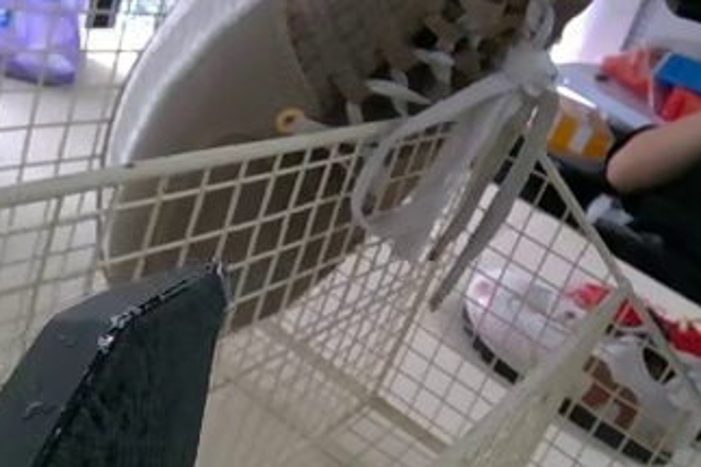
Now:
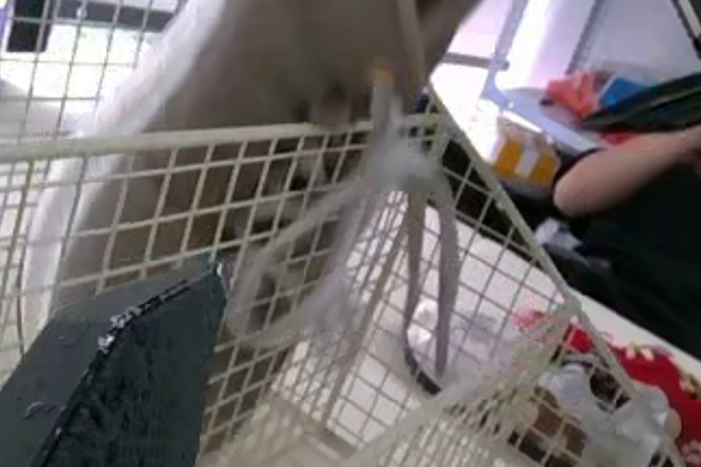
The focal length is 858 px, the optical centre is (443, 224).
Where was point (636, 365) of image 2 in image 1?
[689, 338]
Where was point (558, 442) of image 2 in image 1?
[609, 410]
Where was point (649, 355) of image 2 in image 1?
out of view
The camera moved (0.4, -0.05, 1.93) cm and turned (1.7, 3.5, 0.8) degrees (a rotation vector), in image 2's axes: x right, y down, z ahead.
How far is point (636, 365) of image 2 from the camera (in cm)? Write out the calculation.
Same point in image 1: (689, 338)
Lens distortion: small
Corrected for the turn = (689, 338) rotated by (-1.7, -3.5, -0.8) degrees = (636, 359)
Shift in y = 359 − 365 = -6 px, too small to triangulate
Depth ≈ 51.2 cm
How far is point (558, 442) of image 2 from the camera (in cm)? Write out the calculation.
Same point in image 1: (609, 410)
Lens distortion: small
Corrected for the turn = (609, 410) rotated by (-1.7, -3.5, -0.8) degrees = (559, 433)
Shift in y = 433 − 442 = -9 px, too small to triangulate
Depth ≈ 45.0 cm
